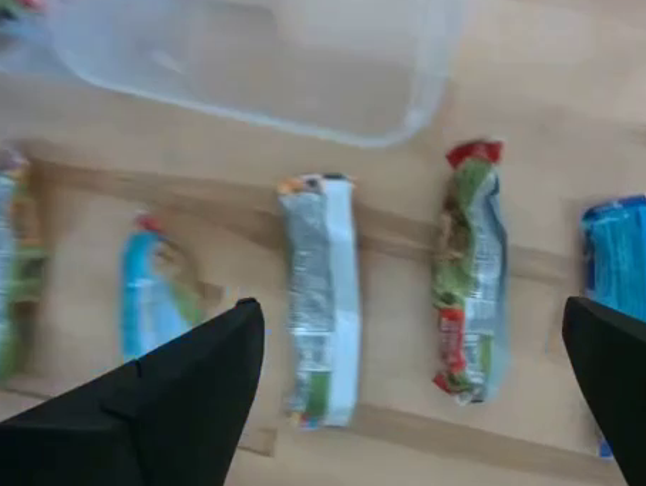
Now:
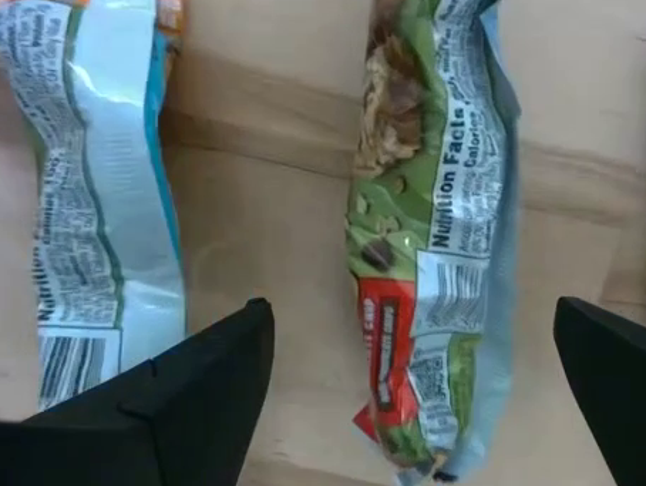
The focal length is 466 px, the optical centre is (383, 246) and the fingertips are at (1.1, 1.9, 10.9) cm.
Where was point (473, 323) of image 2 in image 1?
[488, 330]
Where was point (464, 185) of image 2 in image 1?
[484, 268]
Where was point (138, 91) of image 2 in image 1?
[350, 229]
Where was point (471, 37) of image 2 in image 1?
[486, 208]
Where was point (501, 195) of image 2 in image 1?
[500, 272]
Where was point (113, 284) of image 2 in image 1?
[329, 311]
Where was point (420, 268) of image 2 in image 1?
[466, 304]
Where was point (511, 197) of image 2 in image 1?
[505, 272]
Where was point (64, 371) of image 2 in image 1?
[309, 350]
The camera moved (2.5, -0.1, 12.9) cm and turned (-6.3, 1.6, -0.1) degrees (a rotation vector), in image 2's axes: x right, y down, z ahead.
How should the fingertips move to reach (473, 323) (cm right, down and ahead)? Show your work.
Same point in image 1: (488, 330)
Lens distortion: small
Corrected for the turn = (488, 330) rotated by (6.3, -1.6, 0.1) degrees = (473, 278)
Disparity in y = 278 - 323 = -45 px
Pixels from centre = 278 - 246 = 32 px
Depth = (focal length * move down - pixels from centre * move ahead) / disparity = (466 * (-0.1) - 32 * 12.9) / (-45) = (-46.6 - 412.8) / (-45) = -459.4 / (-45) = 10.2 cm
Right of the camera = (x - centre x) * depth / focal length = (473 - 383) * 10.2 / 466 = 2.0 cm
Down from the camera = (y - centre y) * depth / focal length = (323 - 246) * 10.2 / 466 = 1.7 cm
From the fingertips = (right, down, depth) - fingertips = (2.0, 1.7, 10.2) - (1.1, 1.9, 10.9) = (0.9, -0.2, -0.7) cm
Is that point where the fingertips would close? yes
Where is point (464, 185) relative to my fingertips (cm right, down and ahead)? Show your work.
Same point in image 1: (484, 268)
Lens distortion: small
Corrected for the turn = (484, 268) rotated by (6.3, -1.6, 0.1) degrees = (471, 217)
Disparity in y = 217 - 185 = 32 px
Pixels from centre = 217 - 246 = -29 px
Depth = (focal length * move down - pixels from centre * move ahead) / disparity = (466 * (-0.1) - (-29) * 12.9) / 32 = (-46.6 - (-374.1)) / 32 = 327.5 / 32 = 10.2 cm
Right of the camera = (x - centre x) * depth / focal length = (464 - 383) * 10.2 / 466 = 1.8 cm
Down from the camera = (y - centre y) * depth / focal length = (185 - 246) * 10.2 / 466 = -1.3 cm
From the fingertips = (right, down, depth) - fingertips = (1.8, -1.3, 10.2) - (1.1, 1.9, 10.9) = (0.7, -3.2, -0.7) cm
Is that point where the fingertips would close? no
